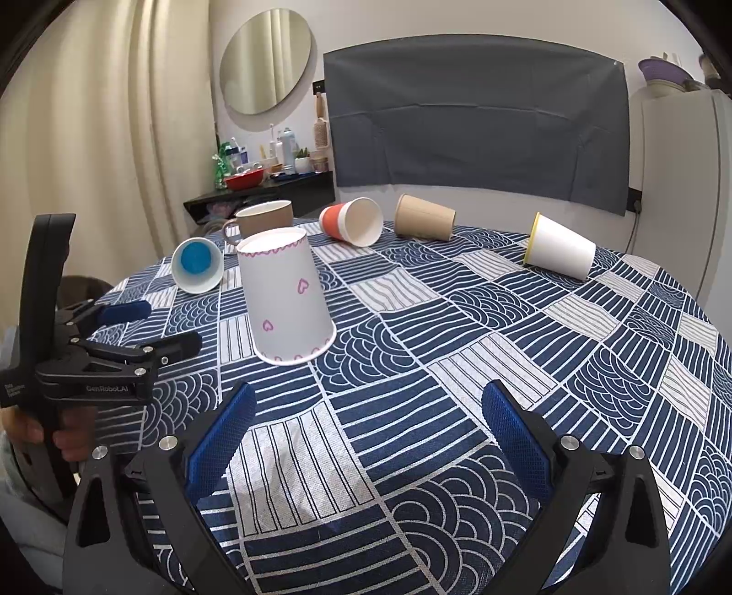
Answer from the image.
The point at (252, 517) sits 108 mm from the camera.
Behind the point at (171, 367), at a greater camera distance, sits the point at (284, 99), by 762 mm.
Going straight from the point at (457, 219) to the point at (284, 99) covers 927 mm.
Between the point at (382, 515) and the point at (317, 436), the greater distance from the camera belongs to the point at (317, 436).
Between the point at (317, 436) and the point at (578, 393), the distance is 186 mm.
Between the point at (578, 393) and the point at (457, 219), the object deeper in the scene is the point at (457, 219).
